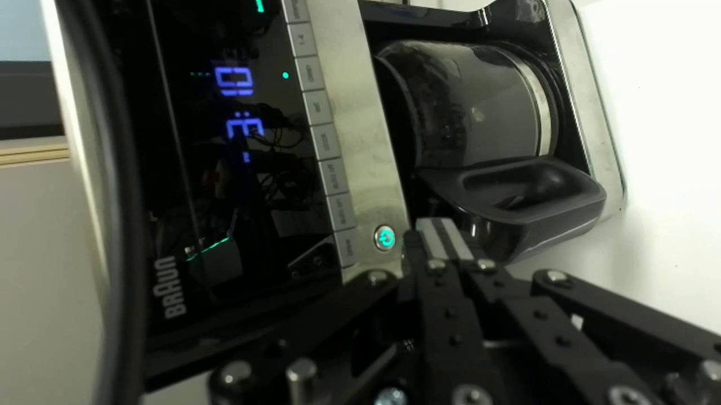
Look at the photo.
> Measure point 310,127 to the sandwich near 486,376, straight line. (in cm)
I can't answer that: there isn't a sandwich in the photo.
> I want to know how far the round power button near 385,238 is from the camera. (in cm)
19.6 centimetres
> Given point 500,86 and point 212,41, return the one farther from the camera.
Point 500,86
